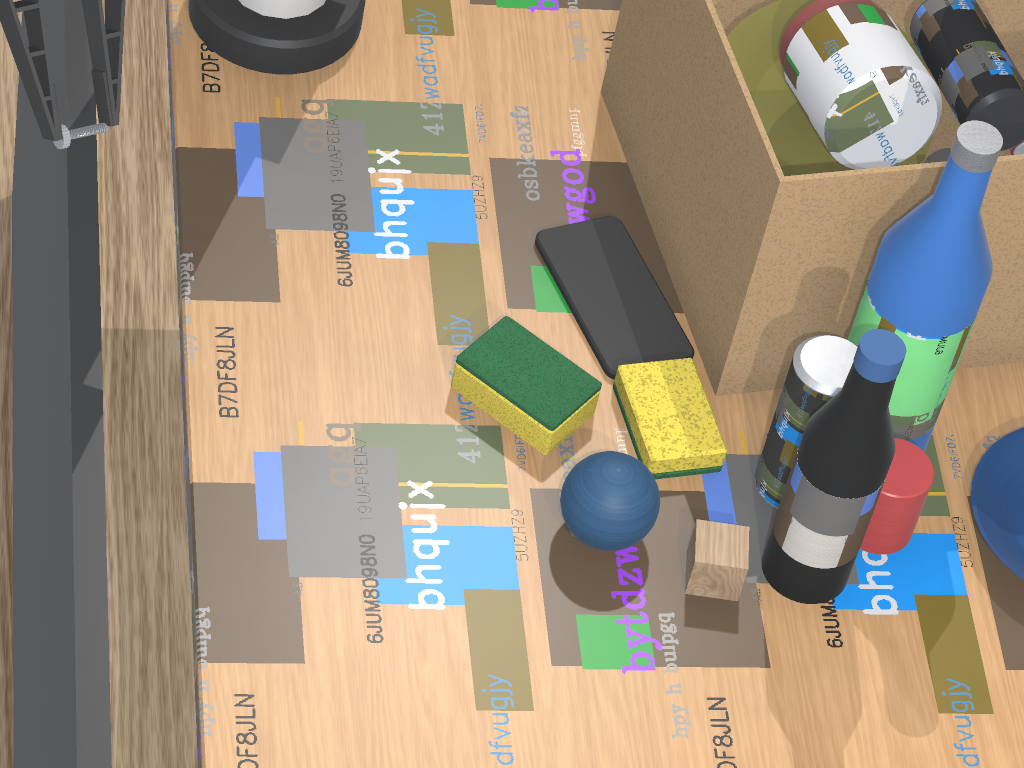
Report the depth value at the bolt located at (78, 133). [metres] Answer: 2.08m
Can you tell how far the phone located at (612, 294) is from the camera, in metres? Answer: 2.46m
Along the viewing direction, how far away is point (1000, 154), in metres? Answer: 2.62m
